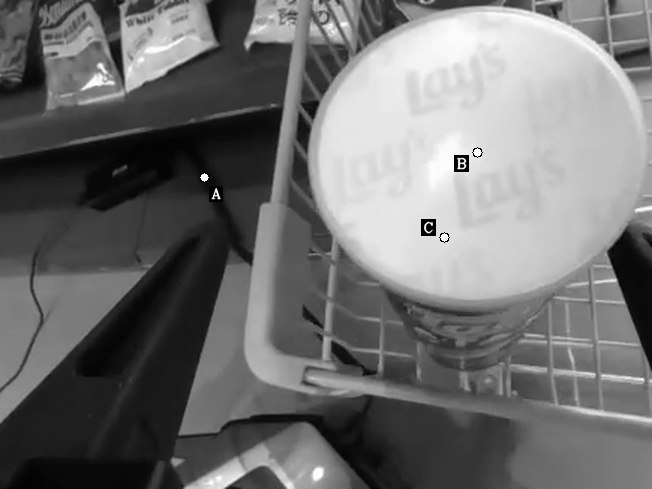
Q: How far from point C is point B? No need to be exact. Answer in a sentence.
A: The distance is about 16 mm.
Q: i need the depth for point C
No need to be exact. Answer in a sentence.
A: Its depth is about 85 mm.
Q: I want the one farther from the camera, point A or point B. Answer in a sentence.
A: Point A lies farther out.
